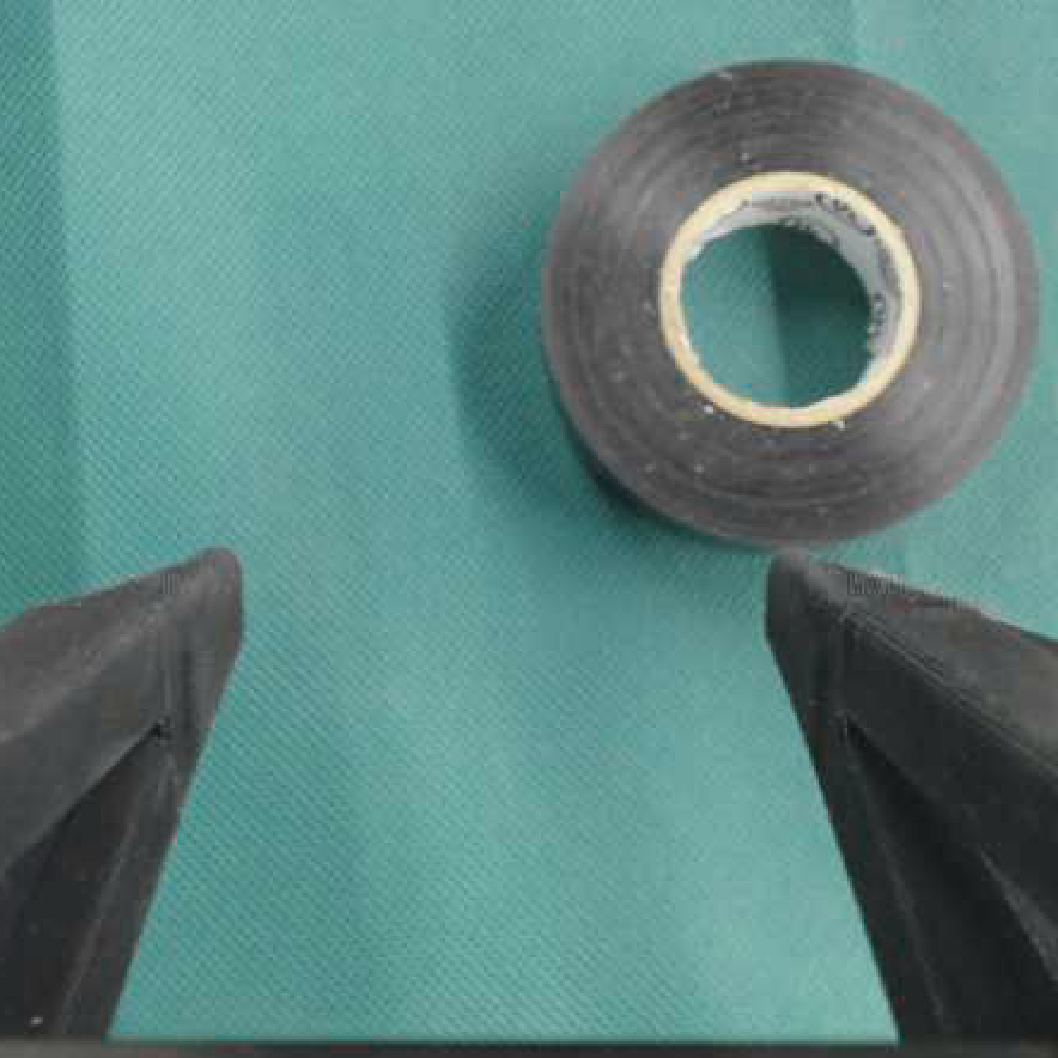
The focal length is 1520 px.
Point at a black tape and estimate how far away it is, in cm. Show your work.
Position in the image: (917, 199)
Edge pixels: (544, 303), (1035, 303)
Size in pixels = 1035 - 544 = 491 px
Real size ≈ 6.8 cm
Distance from the camera = focal length · real size / size in pixels = 1520 · 6.8 / 491 = 21.1 cm
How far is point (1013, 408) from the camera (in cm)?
21.2
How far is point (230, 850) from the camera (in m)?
0.23
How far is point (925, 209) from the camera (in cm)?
21.4
